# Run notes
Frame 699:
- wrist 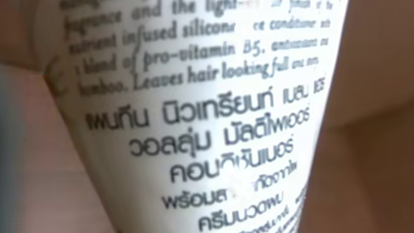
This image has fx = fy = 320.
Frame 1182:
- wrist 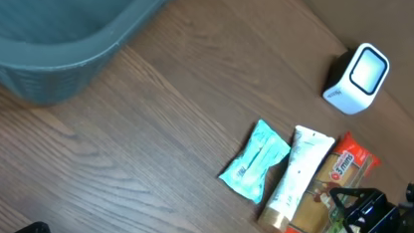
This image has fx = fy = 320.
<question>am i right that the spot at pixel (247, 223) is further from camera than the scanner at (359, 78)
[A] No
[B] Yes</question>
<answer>A</answer>
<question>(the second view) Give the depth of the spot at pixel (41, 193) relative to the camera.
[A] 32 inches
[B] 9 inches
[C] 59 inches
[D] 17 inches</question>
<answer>D</answer>
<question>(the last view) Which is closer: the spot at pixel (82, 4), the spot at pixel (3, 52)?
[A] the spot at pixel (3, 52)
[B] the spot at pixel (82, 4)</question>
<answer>A</answer>
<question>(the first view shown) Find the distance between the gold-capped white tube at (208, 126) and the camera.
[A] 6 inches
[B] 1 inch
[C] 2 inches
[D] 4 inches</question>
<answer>C</answer>
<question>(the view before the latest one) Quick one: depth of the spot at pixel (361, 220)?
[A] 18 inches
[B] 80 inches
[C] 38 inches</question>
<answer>C</answer>
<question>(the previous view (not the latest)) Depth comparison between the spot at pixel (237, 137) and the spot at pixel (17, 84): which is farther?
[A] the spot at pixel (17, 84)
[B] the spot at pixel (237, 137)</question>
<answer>A</answer>
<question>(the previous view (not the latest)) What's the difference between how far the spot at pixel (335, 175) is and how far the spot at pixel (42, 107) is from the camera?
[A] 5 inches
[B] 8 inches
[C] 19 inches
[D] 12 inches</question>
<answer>C</answer>
